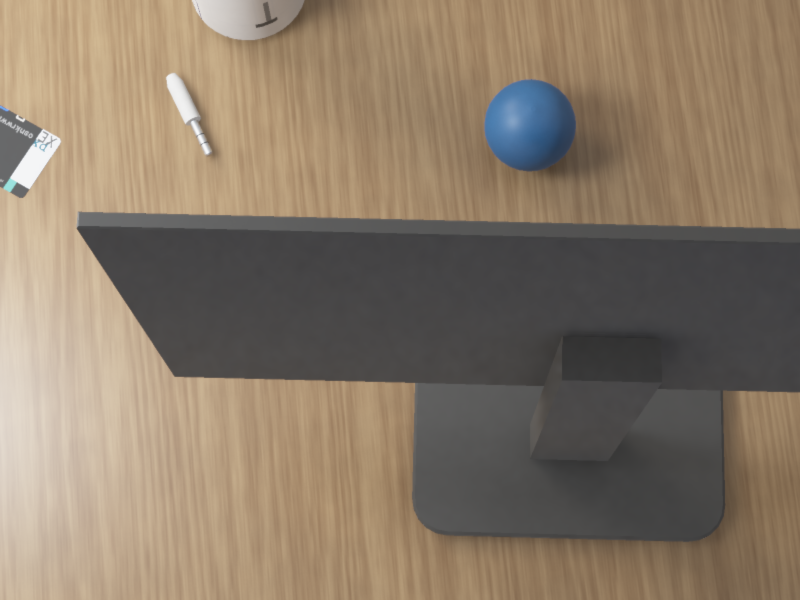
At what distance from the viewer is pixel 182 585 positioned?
1183mm

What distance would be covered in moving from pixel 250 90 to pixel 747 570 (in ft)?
1.66

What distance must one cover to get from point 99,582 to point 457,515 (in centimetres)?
25.5

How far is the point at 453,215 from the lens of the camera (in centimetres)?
125.0

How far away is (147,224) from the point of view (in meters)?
0.77

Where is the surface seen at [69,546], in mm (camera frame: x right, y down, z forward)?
(-233, 174, 1191)

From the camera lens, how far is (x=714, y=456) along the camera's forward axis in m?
1.19

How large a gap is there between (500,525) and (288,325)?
312 millimetres

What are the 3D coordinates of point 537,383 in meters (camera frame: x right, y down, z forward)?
(0.087, 0.053, 1.071)

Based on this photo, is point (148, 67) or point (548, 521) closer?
point (548, 521)

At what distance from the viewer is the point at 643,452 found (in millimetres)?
1194

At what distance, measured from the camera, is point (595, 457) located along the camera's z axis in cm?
118.0

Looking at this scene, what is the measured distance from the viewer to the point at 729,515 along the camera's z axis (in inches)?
46.94

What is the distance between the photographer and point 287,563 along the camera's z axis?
1.19m

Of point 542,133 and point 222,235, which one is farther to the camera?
point 542,133

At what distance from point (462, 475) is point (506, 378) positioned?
0.504 feet

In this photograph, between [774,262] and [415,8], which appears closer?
[774,262]
